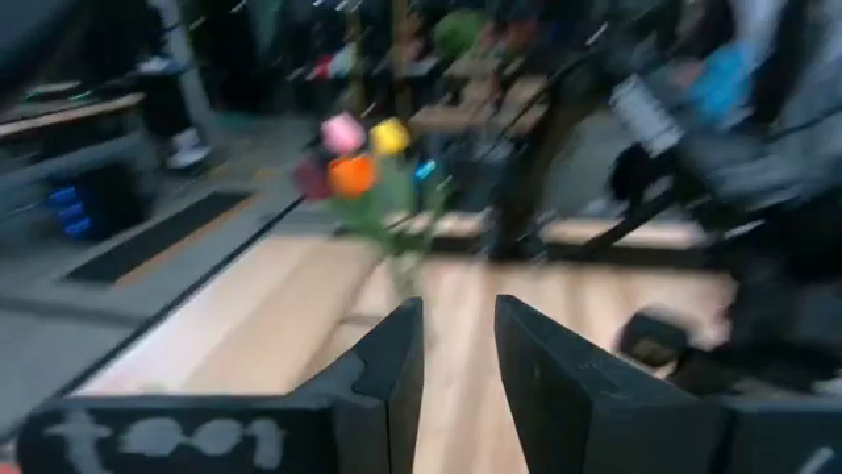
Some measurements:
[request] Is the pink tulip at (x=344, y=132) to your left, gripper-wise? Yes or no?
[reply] Yes.
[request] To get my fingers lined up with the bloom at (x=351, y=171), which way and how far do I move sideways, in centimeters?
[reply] Left by 8 centimeters.
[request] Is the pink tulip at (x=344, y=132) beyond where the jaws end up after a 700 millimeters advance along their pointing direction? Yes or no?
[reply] No.
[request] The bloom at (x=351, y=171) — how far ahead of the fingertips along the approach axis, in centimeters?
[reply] 33 centimeters.
